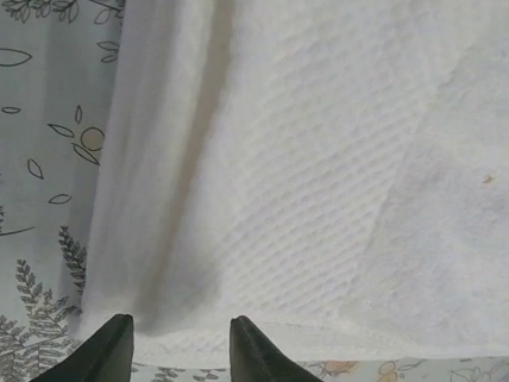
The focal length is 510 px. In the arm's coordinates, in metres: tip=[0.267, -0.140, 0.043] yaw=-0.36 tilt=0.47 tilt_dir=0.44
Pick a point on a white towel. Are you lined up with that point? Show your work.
White towel: pixel (395, 173)
Where the gripper would land: (165, 298)
Error right in the image ≈ 0.078 m
Error up in the image ≈ 0.032 m
Image right, in the arm's axes = (cos(yaw), sin(yaw)) = (cos(-0.36), sin(-0.36)) = (0.936, -0.352)
Image up, in the arm's axes = (-sin(yaw), cos(yaw)) = (0.352, 0.936)
Move = error right × image right + error up × image up = 0.078 × (0.936, -0.352) + 0.032 × (0.352, 0.936) = (0.084, 0.002) m
Target = tip + move = (0.267, -0.140) + (0.084, 0.002) = (0.351, -0.138) m
Distance to move = √(0.084² + 0.002²) = 0.084 m
Lined up (within 0.02 m)? 0.084 ≥ 0.02, so no
